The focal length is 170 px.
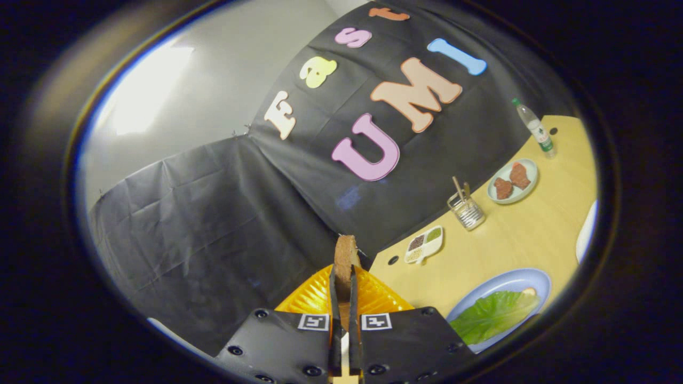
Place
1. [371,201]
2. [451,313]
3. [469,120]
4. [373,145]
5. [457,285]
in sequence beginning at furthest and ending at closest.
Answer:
[371,201]
[373,145]
[469,120]
[457,285]
[451,313]

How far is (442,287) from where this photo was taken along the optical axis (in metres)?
0.346

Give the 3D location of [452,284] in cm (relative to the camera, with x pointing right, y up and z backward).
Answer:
(26.6, -24.5, -32.8)

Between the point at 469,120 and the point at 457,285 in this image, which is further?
the point at 469,120

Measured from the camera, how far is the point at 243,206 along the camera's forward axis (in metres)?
0.820

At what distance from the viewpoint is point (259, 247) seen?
737 millimetres

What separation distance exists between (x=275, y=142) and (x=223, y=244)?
2.841 ft

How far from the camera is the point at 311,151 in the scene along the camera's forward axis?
1033mm

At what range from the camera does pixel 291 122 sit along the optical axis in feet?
3.370

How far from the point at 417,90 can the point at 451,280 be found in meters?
0.885

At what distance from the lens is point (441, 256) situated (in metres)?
0.473

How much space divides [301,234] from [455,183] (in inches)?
30.97

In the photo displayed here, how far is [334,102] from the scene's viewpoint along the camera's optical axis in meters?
0.851

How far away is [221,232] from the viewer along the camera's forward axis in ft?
2.192

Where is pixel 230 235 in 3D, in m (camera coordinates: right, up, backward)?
(-0.550, -0.201, -0.687)

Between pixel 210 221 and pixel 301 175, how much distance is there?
636 mm

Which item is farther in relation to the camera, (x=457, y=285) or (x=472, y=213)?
(x=472, y=213)

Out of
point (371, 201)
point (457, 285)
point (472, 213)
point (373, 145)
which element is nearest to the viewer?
point (457, 285)

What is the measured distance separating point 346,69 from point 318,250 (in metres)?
1.185

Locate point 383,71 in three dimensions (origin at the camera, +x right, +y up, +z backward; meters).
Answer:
(0.194, 0.749, -0.653)

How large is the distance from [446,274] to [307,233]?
0.740 meters

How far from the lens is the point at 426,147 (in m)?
0.736

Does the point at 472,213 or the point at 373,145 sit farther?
the point at 373,145
